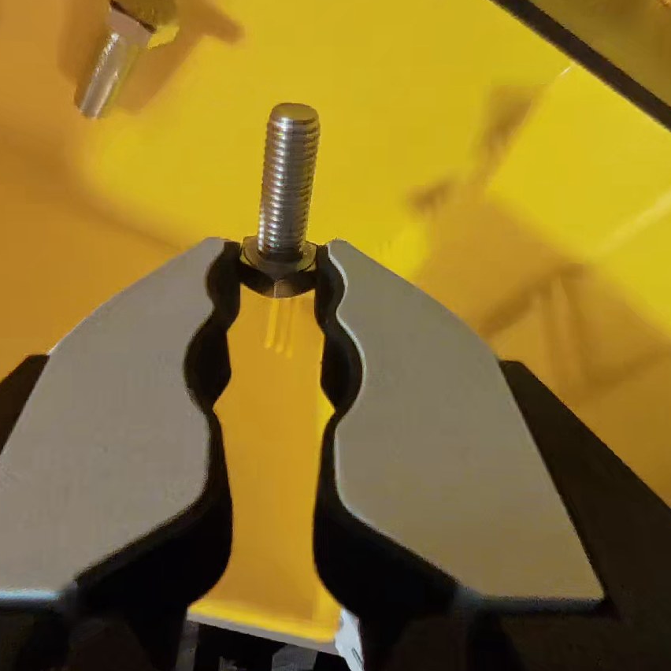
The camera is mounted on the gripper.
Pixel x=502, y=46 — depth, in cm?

14.9 cm

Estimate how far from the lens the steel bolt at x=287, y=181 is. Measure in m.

0.114 m

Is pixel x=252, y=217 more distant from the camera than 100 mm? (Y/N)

Y

